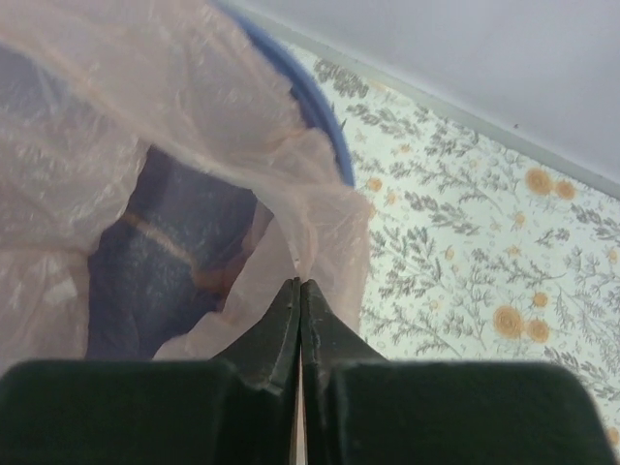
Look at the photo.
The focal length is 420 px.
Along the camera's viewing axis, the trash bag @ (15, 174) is 8.1 in out.
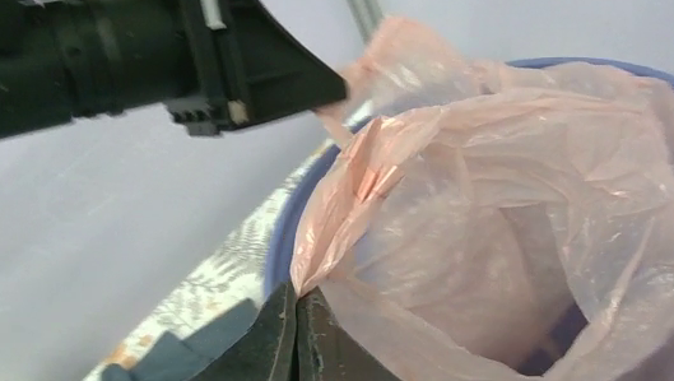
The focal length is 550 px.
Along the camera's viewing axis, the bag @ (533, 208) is 8.4 in out.
